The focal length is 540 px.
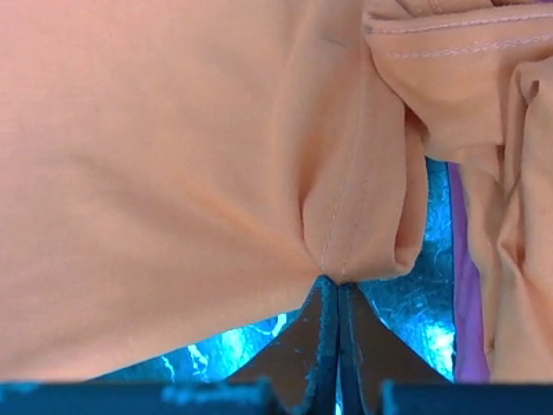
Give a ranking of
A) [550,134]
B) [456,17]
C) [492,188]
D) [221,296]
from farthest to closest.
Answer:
[221,296]
[492,188]
[456,17]
[550,134]

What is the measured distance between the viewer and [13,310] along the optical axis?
0.966 ft

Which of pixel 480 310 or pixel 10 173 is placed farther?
pixel 10 173

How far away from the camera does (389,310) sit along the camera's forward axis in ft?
0.891

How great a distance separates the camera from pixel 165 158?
0.265 m

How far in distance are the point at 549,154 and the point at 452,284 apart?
0.121m

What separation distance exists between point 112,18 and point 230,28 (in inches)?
2.31

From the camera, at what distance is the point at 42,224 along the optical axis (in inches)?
11.32

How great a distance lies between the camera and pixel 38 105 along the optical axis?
0.923 feet

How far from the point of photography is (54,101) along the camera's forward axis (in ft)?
0.915

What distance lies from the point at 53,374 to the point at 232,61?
182 mm

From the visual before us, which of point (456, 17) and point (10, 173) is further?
point (10, 173)

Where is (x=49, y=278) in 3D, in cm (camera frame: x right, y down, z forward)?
(-11.4, 3.6, 28.7)

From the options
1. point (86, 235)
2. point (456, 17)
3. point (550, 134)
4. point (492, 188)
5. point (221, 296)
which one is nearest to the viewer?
point (550, 134)

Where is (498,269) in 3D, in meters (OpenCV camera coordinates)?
(0.090, 0.025, 0.210)

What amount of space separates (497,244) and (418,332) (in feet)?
0.314

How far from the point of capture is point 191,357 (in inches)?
11.61

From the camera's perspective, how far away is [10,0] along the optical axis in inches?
10.82

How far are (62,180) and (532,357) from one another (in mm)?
231

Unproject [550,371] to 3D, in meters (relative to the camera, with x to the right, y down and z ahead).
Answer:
(0.103, 0.062, 0.191)

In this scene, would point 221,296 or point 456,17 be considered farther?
point 221,296

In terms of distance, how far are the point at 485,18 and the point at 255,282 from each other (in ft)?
0.485

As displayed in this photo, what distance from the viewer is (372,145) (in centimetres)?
19.0
